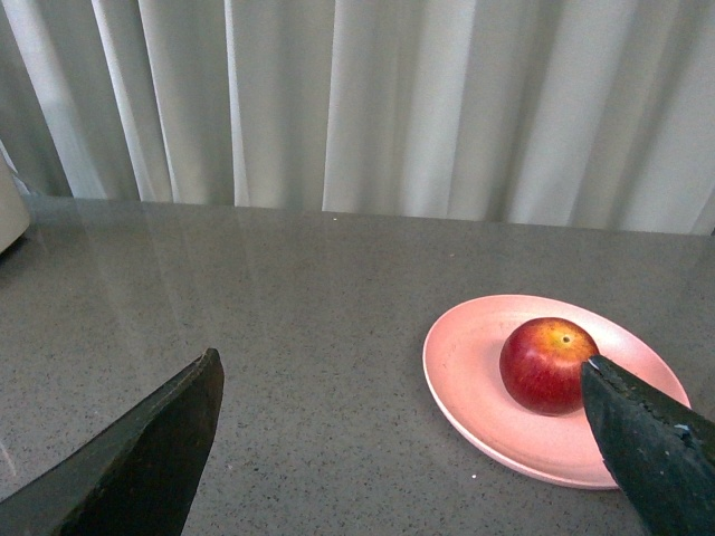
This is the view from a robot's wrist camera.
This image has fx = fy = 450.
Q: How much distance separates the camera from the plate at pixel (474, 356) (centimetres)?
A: 45
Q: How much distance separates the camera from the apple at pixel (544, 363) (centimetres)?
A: 35
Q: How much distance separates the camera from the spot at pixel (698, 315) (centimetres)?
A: 52
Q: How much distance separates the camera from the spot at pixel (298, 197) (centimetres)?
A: 77
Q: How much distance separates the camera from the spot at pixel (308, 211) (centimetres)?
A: 76
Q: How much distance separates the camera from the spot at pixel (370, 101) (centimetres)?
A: 64
